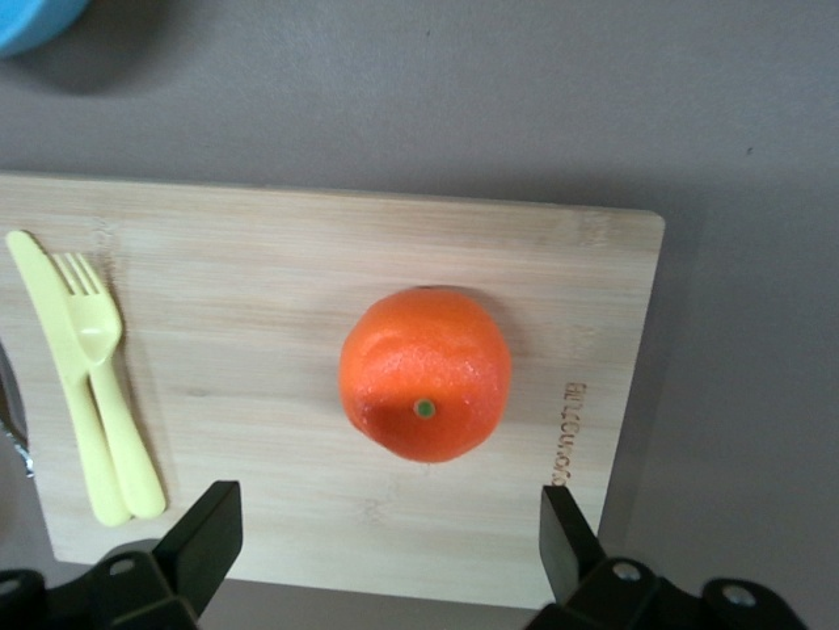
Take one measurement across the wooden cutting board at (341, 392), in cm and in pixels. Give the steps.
Actual span ~ 32.4 cm
Edges: (16, 372), (623, 411)
Span in the image = sqrt((623 - 16)**2 + (411 - 372)**2) = 608 px
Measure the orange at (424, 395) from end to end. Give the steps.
Actual span ~ 7.2 cm
Edges: (424, 288), (424, 461)
Span in the image = 461 - 288 = 173 px
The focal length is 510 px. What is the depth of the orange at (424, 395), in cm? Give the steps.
Distance from the camera = focal length * actual span / span in the image = 510 * 7.2 / 173 = 21.2 cm
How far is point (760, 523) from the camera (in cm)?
29.2
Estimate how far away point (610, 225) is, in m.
0.226
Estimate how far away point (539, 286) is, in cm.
23.8
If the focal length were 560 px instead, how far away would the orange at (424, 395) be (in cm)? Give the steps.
Distance from the camera = focal length * actual span / span in the image = 560 * 7.2 / 173 = 23.3 cm
